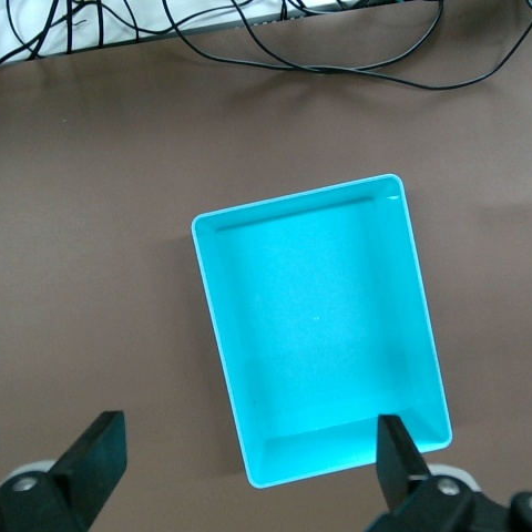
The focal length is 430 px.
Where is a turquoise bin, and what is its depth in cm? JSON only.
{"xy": [314, 285], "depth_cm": 58.2}
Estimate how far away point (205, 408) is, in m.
0.58
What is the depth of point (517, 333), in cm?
58.7
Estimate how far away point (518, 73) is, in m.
0.58
